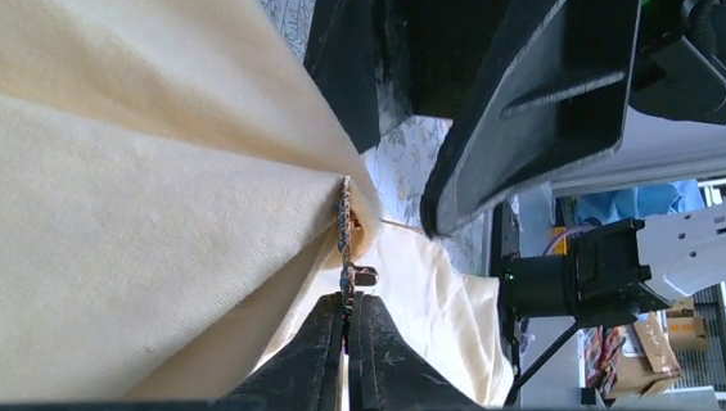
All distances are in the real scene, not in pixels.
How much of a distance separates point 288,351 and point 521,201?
0.629 m

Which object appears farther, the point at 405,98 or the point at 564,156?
the point at 405,98

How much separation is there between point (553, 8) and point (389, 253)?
236mm

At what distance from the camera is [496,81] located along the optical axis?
134 millimetres

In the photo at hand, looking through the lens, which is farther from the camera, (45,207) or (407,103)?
(407,103)

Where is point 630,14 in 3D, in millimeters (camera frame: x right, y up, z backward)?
(73, 52, -154)

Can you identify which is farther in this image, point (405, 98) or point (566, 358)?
point (566, 358)

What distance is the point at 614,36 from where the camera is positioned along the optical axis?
0.520 ft

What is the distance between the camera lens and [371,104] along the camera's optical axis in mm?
190

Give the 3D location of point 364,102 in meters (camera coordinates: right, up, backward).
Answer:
(0.000, 0.034, -0.186)

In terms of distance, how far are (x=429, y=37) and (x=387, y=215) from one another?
0.177 meters

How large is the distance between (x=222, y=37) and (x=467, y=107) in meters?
0.079

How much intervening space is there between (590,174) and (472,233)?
42.3 cm

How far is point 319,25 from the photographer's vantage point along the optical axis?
16.9 cm

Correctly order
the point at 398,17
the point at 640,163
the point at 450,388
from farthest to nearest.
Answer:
1. the point at 640,163
2. the point at 398,17
3. the point at 450,388

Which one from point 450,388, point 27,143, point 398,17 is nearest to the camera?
point 450,388

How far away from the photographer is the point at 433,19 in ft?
0.646

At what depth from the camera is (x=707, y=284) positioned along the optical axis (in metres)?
0.445

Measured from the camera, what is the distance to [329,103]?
0.563ft

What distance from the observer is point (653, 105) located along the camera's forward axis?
0.872ft

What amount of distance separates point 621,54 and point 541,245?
65.1 cm

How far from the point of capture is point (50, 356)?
6.06 inches

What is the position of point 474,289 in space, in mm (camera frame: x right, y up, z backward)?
(94, -71, -463)
